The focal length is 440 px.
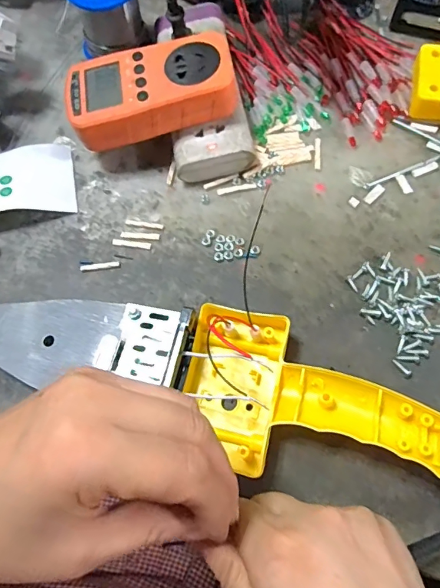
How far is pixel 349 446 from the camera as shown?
287mm

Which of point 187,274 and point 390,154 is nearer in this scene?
point 187,274

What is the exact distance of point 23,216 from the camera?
0.35 m

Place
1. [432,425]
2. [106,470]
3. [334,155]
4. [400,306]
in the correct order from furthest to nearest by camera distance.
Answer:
[334,155] → [400,306] → [432,425] → [106,470]

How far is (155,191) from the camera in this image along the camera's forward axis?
36.4 centimetres

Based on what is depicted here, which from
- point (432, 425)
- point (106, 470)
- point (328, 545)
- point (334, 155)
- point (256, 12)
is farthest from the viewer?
point (256, 12)

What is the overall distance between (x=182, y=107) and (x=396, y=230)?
0.614 ft

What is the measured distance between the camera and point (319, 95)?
0.39m

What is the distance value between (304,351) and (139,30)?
1.073 ft

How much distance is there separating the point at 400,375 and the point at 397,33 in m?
0.33

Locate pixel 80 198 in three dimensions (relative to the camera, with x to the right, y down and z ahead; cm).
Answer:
(-11.5, -7.9, 36.2)

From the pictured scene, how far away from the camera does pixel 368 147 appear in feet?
1.23

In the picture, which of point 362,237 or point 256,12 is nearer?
point 362,237

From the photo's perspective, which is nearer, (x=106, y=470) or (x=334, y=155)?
(x=106, y=470)

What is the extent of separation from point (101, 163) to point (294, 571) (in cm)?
32.9

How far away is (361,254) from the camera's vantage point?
0.34 metres

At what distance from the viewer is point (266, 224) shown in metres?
0.35

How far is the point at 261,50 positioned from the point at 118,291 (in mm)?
259

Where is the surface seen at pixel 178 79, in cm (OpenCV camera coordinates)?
(-3.1, -16.0, 32.9)

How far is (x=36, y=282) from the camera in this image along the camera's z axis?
0.34 meters

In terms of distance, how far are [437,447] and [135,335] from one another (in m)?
0.19

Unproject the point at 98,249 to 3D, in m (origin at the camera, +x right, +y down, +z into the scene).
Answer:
(-0.095, -0.035, 0.345)

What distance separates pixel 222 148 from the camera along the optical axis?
34.2cm
